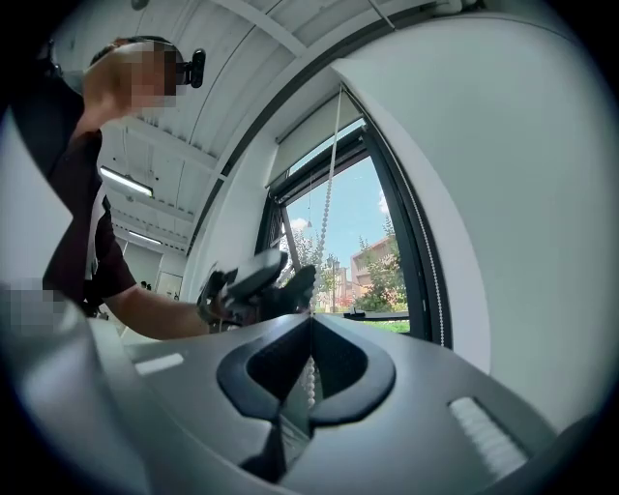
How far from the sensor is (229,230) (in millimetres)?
669

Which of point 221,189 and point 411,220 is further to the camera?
point 221,189

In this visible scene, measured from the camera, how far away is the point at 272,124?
986 millimetres

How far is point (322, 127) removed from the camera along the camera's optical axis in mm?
665

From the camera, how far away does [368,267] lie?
58.8cm

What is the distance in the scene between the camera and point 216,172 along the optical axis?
1487mm

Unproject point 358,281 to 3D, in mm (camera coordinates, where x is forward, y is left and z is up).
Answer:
(611, -191, -154)

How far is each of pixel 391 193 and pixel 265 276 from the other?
390 mm

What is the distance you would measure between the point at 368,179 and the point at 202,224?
323.7 centimetres

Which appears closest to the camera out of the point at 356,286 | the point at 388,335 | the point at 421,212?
the point at 388,335

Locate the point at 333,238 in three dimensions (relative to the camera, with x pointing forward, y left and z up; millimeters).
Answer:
(703, -92, 40)

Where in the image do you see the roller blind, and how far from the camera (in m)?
[307,135], 0.754 m

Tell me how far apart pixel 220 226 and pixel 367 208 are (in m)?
0.69

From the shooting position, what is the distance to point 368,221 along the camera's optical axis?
59.9 cm

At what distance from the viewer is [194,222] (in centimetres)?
251.0

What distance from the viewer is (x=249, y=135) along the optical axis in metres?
1.21

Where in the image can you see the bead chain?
(327, 203)

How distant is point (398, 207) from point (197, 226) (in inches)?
145.48

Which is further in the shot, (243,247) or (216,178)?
(216,178)
